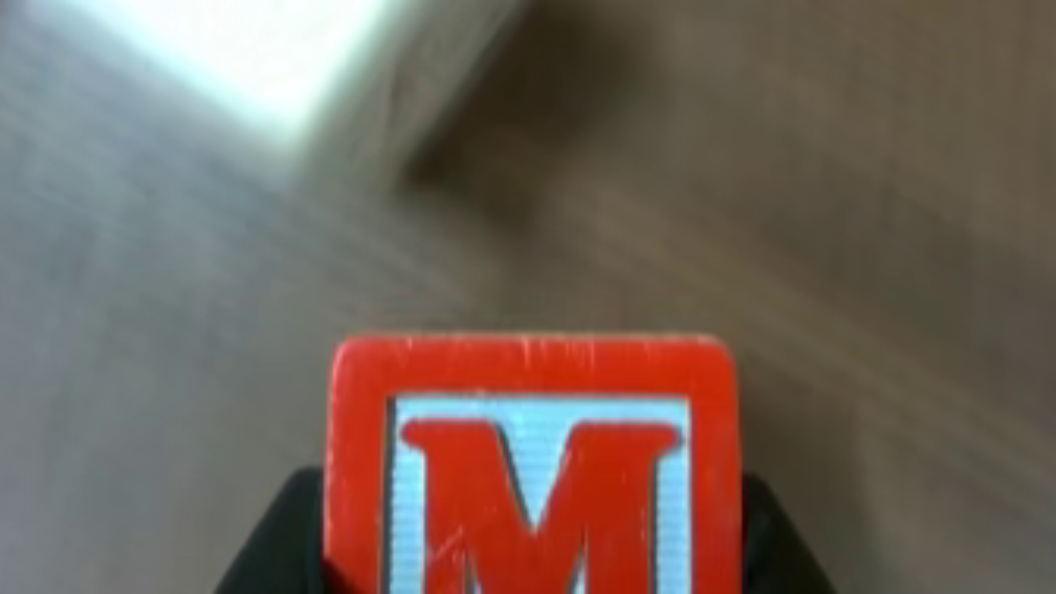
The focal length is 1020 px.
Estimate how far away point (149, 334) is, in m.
0.109
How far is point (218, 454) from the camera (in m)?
0.107
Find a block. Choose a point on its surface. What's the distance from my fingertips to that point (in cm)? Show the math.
Where the fingertips would meet: pixel (535, 525), depth ≈ 9.5 cm
Block: pixel (535, 454), depth ≈ 6.9 cm
Forward = object depth - fingertip depth = 6.9 - 9.5 = -2.6 cm
Right of the fingertips ≈ 0.0 cm
Down from the fingertips ≈ -1.4 cm
Distance = √(forward² + right² + down²) = √((-2.6)² + 0.0² + (-1.4)²) = 3.0 cm
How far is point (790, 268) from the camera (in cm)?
10.4
